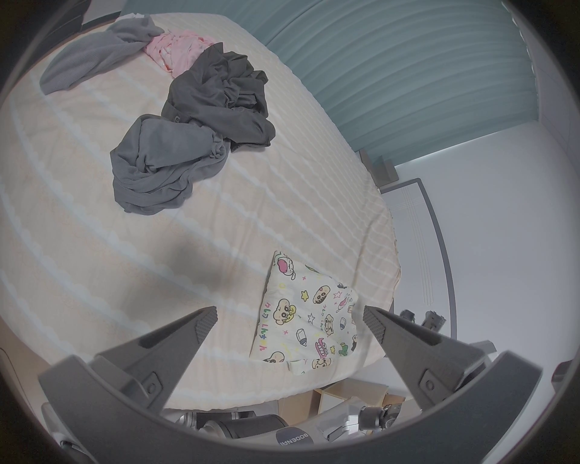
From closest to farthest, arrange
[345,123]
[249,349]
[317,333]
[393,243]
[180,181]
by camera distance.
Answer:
[180,181]
[249,349]
[317,333]
[393,243]
[345,123]

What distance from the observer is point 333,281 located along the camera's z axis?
13.74 inches

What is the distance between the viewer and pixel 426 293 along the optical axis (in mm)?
788

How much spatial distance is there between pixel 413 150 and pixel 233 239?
1.987 meters

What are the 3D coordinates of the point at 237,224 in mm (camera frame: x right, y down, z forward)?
(-90, -12, 267)

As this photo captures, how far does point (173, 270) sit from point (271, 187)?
259 mm

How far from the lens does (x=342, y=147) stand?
3.053 feet

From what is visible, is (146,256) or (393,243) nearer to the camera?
(146,256)

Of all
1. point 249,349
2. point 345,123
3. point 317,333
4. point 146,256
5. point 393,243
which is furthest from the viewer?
point 345,123

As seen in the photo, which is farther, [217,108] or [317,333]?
[317,333]

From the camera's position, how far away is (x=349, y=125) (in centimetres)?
126.0

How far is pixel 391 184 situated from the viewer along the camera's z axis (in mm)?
1414

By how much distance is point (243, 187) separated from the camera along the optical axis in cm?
29.4

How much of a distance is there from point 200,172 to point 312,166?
1.344ft

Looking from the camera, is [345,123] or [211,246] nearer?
[211,246]

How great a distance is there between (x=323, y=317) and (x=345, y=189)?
60.2 cm

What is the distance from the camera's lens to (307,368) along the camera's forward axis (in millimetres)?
266

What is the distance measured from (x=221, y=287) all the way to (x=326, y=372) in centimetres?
38.4

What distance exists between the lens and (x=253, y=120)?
267mm

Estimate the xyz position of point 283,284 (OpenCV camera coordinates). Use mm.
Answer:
(-11, 93, 271)

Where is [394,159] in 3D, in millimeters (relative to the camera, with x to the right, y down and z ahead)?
(1189, -822, 1466)

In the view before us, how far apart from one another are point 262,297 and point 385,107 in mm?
1682

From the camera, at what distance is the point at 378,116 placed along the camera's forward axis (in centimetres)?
111.3
